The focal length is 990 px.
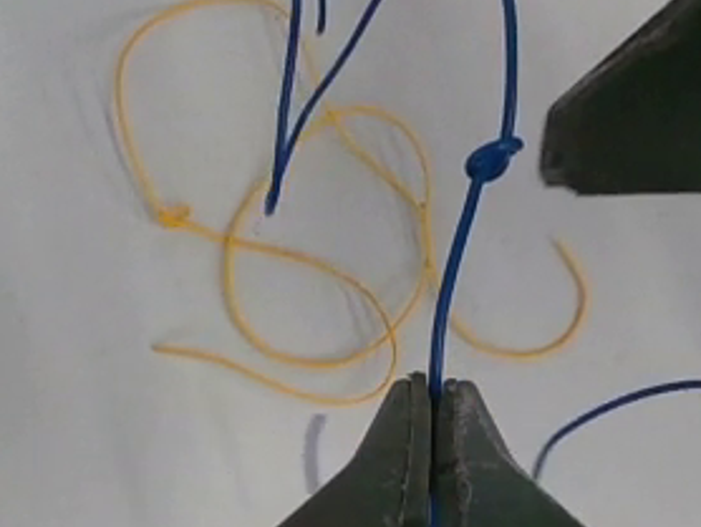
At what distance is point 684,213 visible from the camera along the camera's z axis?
446mm

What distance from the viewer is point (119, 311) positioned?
36.0cm

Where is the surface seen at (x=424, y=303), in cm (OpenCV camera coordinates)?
(3.0, 1.6, 39.6)

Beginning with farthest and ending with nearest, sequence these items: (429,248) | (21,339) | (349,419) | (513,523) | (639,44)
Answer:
1. (429,248)
2. (349,419)
3. (21,339)
4. (639,44)
5. (513,523)

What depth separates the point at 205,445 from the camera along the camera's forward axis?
35.8cm

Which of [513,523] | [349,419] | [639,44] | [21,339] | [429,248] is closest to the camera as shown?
[513,523]

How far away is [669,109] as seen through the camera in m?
0.151

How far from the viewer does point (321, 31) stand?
0.408 meters

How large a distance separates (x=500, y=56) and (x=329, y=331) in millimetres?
148

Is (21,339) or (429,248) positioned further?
(429,248)

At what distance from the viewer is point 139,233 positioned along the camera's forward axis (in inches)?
14.48

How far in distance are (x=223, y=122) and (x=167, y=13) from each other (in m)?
0.047

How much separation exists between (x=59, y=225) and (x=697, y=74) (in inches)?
10.34

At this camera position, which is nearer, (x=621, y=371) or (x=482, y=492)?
(x=482, y=492)

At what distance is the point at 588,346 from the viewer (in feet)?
1.361

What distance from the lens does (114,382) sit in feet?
1.160

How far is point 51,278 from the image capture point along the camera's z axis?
355mm

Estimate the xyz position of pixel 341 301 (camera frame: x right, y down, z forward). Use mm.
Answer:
(-3, 15, 385)

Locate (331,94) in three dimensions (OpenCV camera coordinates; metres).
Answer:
(-0.007, -0.068, 0.404)

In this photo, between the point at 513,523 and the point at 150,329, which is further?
the point at 150,329

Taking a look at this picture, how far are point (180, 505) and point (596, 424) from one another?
17.4cm

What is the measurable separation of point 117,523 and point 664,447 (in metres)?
0.227

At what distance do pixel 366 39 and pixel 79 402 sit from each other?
0.185m
